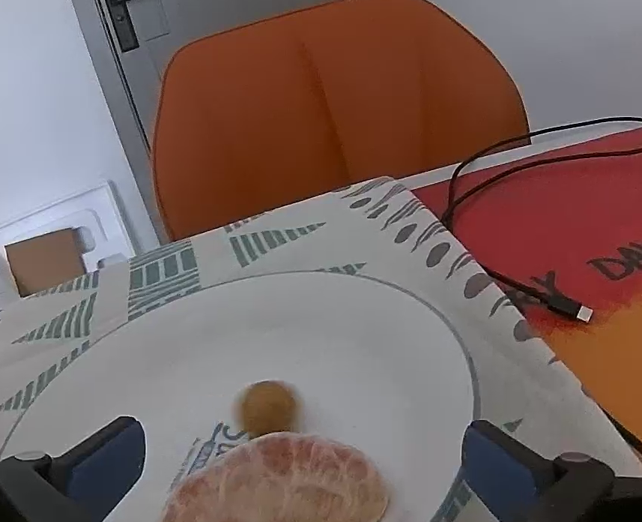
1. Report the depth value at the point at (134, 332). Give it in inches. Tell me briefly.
Along the camera's viewing axis, the point at (134, 332) is 11.1 inches out.
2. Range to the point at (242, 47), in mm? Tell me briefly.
The point at (242, 47) lies at roughly 688 millimeters from the camera.
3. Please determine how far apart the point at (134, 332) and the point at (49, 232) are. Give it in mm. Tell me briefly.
From the point at (134, 332) to the point at (49, 232) it is 1458 millimeters.
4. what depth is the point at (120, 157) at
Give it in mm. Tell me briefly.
The point at (120, 157) sits 1564 millimeters from the camera.
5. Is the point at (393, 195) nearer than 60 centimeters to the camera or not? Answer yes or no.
yes
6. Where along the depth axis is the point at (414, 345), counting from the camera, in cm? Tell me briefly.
In this image, the depth of the point at (414, 345) is roughly 22.8 centimeters.
